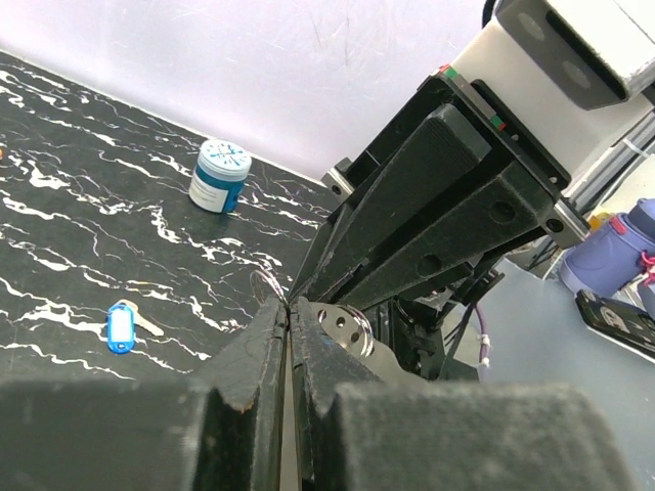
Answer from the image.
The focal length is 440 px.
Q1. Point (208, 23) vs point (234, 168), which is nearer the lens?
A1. point (234, 168)

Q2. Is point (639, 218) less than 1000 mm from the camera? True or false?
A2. True.

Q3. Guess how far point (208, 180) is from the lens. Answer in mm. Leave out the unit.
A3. 526

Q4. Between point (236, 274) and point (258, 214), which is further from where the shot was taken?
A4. point (258, 214)

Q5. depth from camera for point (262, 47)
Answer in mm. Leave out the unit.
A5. 647

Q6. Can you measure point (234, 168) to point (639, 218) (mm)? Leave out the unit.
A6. 639

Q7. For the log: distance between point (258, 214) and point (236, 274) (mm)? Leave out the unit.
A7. 126

